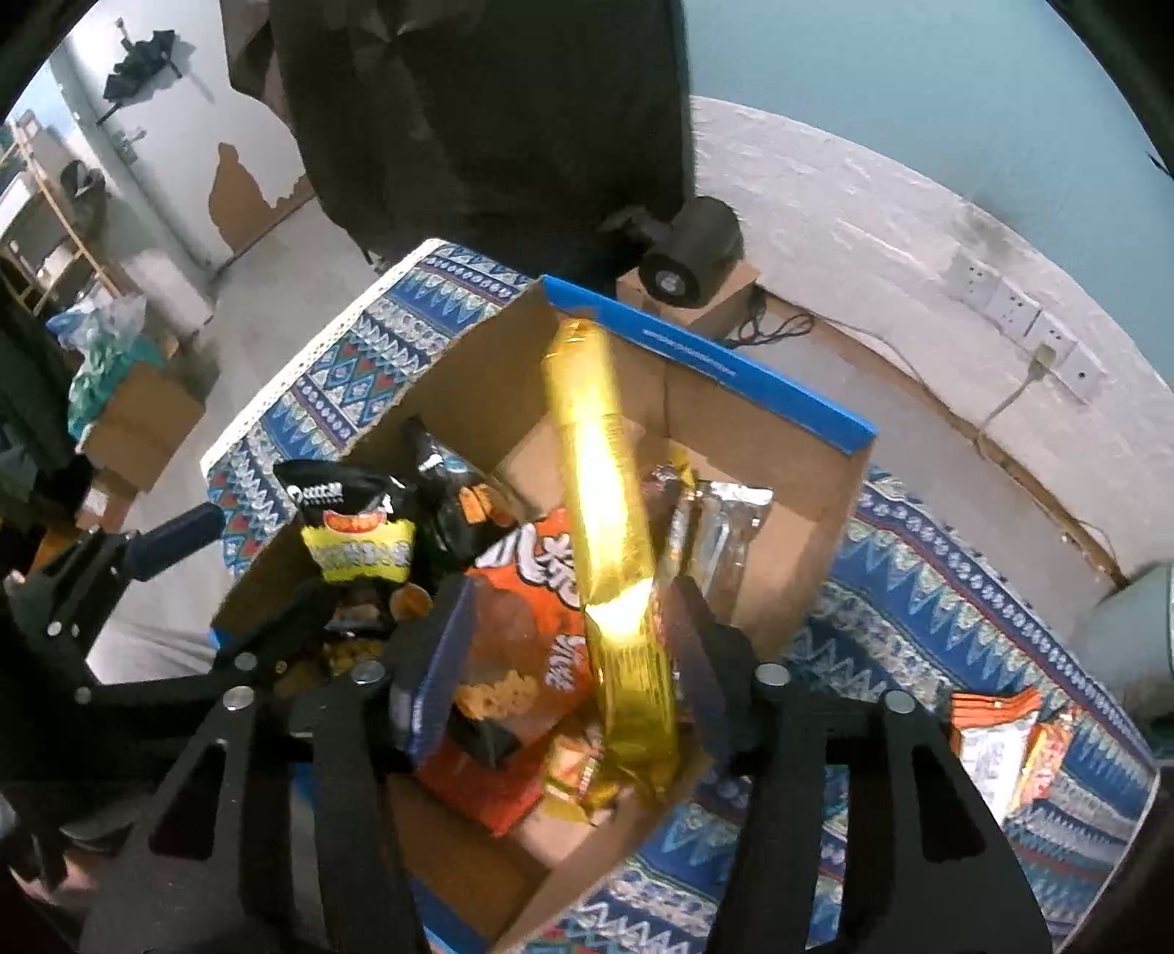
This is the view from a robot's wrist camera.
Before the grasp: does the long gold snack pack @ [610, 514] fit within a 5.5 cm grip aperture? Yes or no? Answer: Yes
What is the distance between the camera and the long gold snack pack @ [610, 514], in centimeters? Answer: Approximately 17.6 cm
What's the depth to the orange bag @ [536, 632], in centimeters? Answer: Approximately 18.5 cm
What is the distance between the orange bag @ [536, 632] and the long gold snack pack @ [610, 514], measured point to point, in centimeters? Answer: Approximately 6.0 cm
